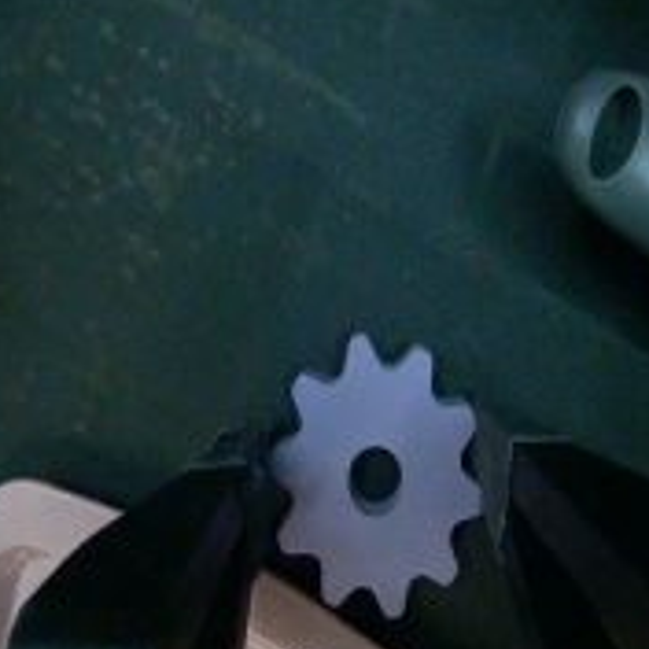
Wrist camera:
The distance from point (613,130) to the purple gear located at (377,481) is 0.081 meters.
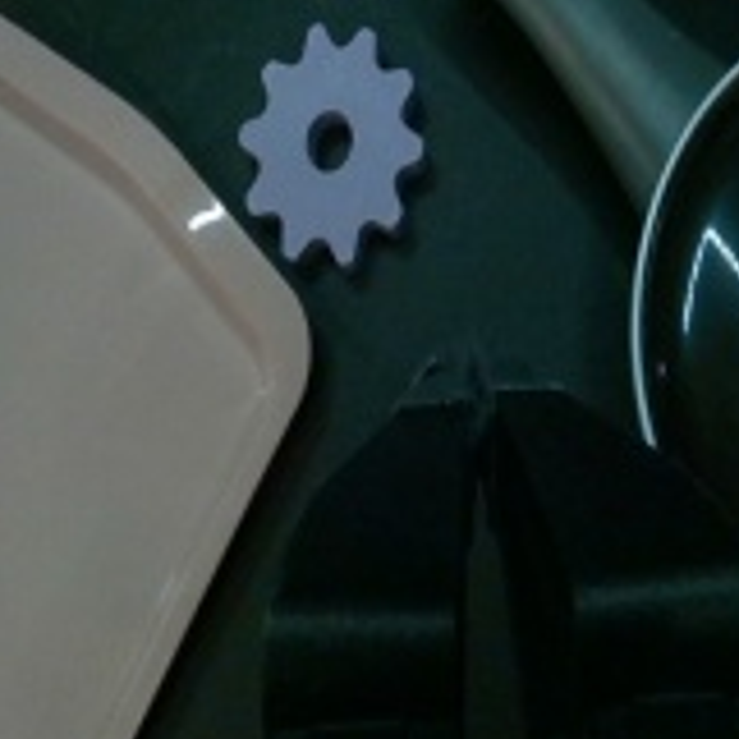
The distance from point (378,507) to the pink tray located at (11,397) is 0.177 meters.
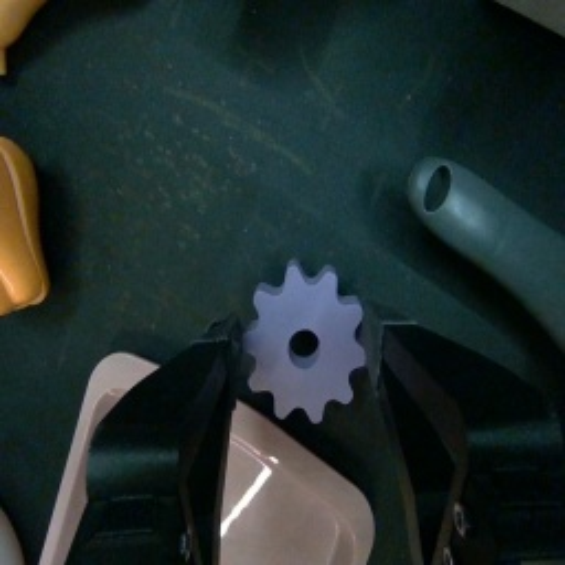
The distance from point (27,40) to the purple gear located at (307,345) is 0.178 meters.
